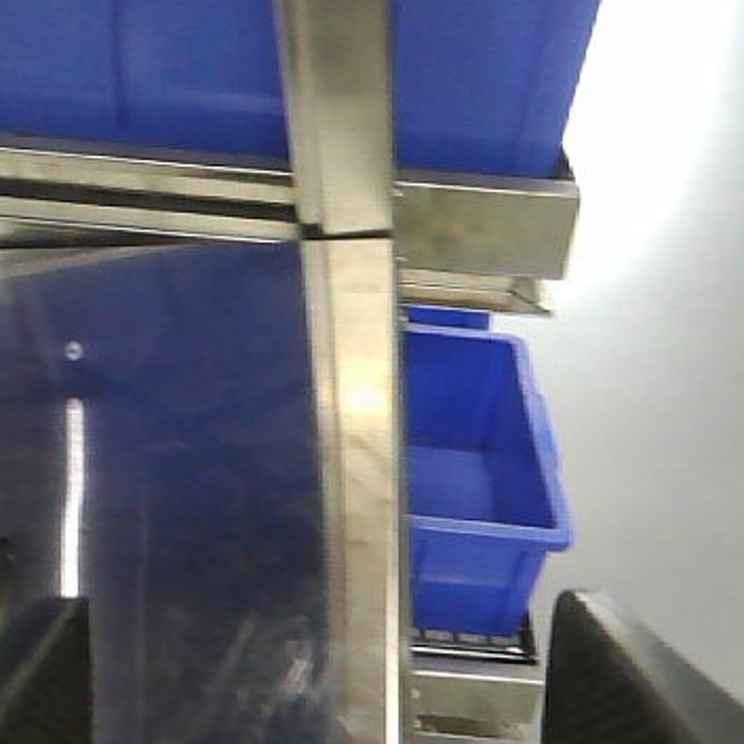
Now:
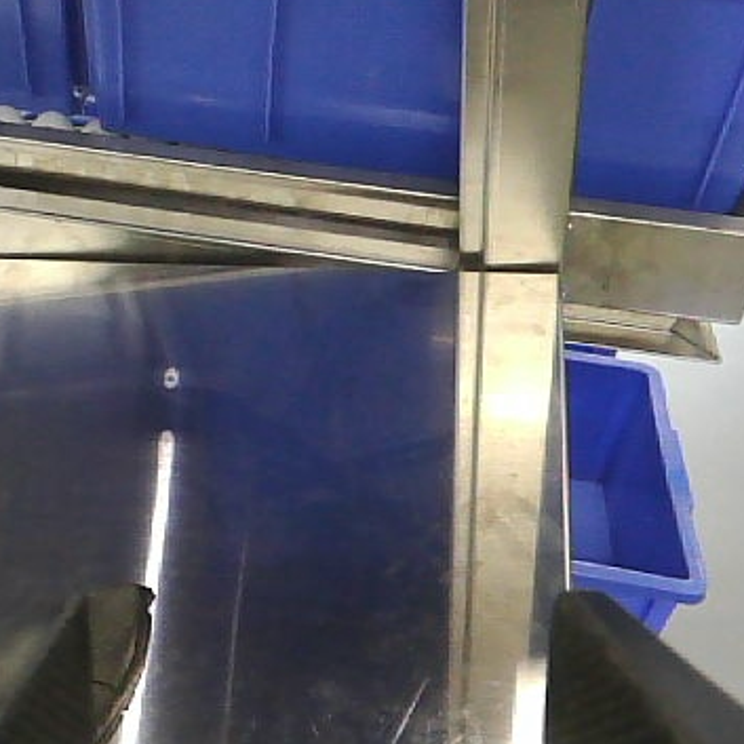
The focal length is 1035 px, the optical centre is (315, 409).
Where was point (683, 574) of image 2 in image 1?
[551, 524]
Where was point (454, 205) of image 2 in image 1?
[290, 181]
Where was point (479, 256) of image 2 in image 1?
[318, 226]
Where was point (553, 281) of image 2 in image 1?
[386, 245]
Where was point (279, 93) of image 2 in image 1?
[121, 84]
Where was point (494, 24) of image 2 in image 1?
[303, 8]
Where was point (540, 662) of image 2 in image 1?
[362, 573]
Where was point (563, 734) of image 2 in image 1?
on the gripper
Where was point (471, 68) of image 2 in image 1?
[287, 50]
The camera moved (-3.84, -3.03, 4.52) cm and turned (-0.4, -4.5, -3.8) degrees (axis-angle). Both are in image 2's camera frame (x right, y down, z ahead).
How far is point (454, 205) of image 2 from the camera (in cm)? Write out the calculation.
Same point in image 1: (290, 181)
Lens distortion: small
With the camera's turn undone = (290, 181) rotated by (0.4, 4.5, 3.8) degrees = (387, 175)
Parallax in x = 387 − 454 = -67 px
Pixels from centre = 387 − 315 = 72 px
Depth = (focal length × move right − pixels from centre × move ahead) / parallax = (1035 × (-3.84) − 72 × 4.52) / (-67) = (-3974.4 − 325.44) / (-67) = -4299.84 / (-67) = 64.2 cm
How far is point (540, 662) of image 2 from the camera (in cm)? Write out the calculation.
Same point in image 1: (362, 573)
Lens distortion: small
With the camera's turn undone = (362, 573) rotated by (0.4, 4.5, 3.8) degrees = (433, 572)
Parallax in x = 433 − 540 = -107 px
Pixels from centre = 433 − 315 = 118 px
Depth = (focal length × move right − pixels from centre × move ahead) / parallax = (1035 × (-3.84) − 118 × 4.52) / (-107) = (-3974.4 − 533.36) / (-107) = -4507.76 / (-107) = 42.1 cm
